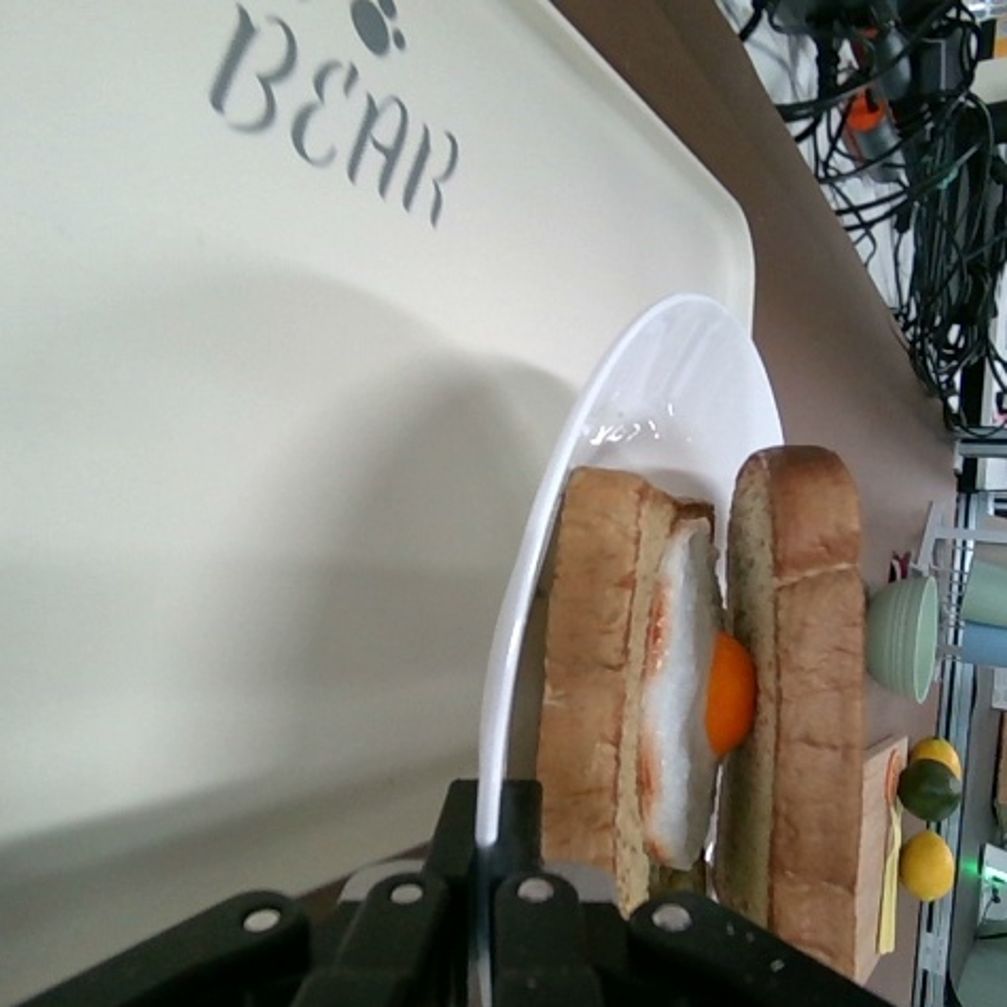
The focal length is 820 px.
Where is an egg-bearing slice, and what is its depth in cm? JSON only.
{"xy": [698, 694], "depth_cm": 18.5}
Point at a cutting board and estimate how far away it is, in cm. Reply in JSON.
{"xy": [897, 747], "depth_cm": 89.3}
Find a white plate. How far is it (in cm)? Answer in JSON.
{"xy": [675, 408], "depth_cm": 21.8}
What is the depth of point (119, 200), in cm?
16.2
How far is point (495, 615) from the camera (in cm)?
27.3
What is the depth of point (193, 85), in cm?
17.4
